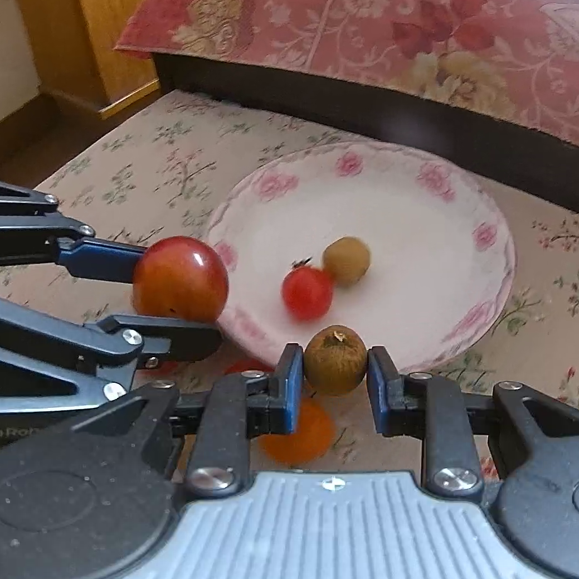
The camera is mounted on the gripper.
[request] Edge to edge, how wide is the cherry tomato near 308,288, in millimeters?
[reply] 28
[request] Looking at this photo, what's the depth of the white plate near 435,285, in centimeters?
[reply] 23.8
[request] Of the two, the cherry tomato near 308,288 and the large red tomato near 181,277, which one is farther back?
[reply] cherry tomato
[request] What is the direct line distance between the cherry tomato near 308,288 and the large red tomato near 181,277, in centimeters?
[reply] 7.5
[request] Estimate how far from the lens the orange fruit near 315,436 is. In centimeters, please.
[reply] 17.2
